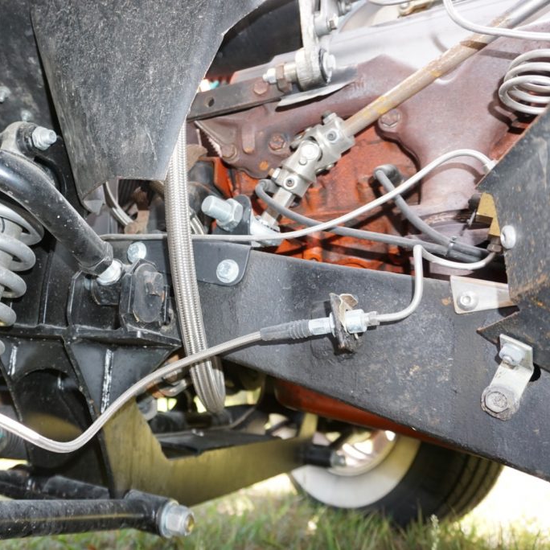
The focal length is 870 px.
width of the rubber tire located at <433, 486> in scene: 0.19 m
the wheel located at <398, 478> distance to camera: 2.08 m
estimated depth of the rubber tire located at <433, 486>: 2.03 m
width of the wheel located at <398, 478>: 0.21 m
